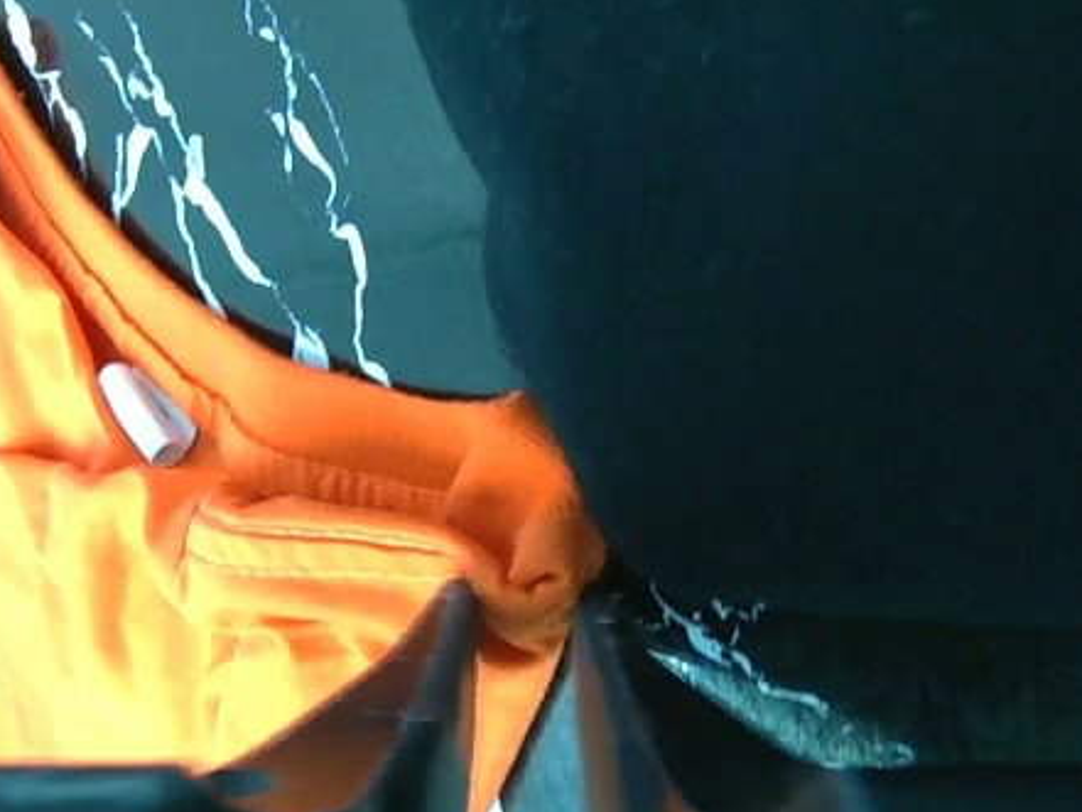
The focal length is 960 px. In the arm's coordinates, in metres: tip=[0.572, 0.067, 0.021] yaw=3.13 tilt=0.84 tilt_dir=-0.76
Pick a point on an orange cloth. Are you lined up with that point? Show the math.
Orange cloth: pixel (150, 614)
Where the gripper would land if lowered vertically: (523, 601)
Error right in the image ~ -0.108 m
Error up in the image ~ -0.034 m
Image right, in the arm's axes = (cos(yaw), sin(yaw)) = (cos(3.13), sin(3.13)) = (-1.000, 0.012)
Image up, in the arm's axes = (-sin(yaw), cos(yaw)) = (-0.012, -1.000)
Move = error right * image right + error up * image up = -0.108 * (-1.000, 0.012) + (-0.034) * (-0.012, -1.000) = (0.108, 0.033) m
Goal = tip + move = (0.572, 0.067) + (0.108, 0.033) = (0.680, 0.100) m
Distance to move = sqrt(0.108**2 + 0.033**2) = 0.113 m
Lined up (within 0.02 m)? 0.113 >= 0.02, so no
